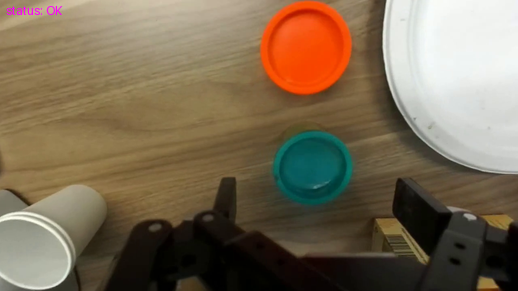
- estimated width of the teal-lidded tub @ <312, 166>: 0.056 m
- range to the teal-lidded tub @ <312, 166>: 0.218 m
